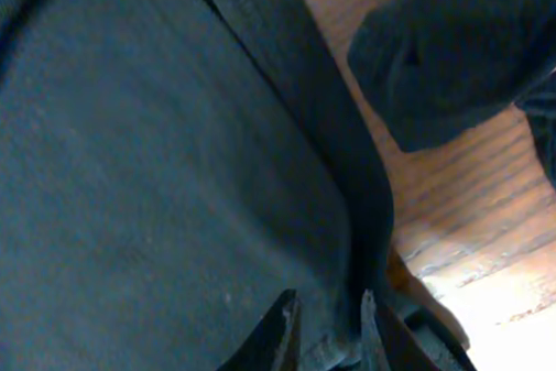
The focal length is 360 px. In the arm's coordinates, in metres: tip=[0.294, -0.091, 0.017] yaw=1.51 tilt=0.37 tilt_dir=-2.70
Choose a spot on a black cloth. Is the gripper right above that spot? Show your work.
Black cloth: at (457, 54)
Where the gripper would land: (343, 285)
Error right in the image ≈ 0.029 m
Error up in the image ≈ 0.065 m
Image right, in the arm's axes = (cos(yaw), sin(yaw)) = (cos(1.51), sin(1.51)) = (0.061, 0.998)
Image up, in the arm's axes = (-sin(yaw), cos(yaw)) = (-0.998, 0.061)
Move = error right * image right + error up * image up = 0.029 * (0.061, 0.998) + 0.065 * (-0.998, 0.061) = (-0.063, 0.033) m
New position = tip + move = (0.294, -0.091) + (-0.063, 0.033) = (0.231, -0.058) m
Length of the move = sqrt((-0.063)^2 + 0.033^2) = 0.071 m
Lined up (within 0.02 m)? 0.071 >= 0.02, so no
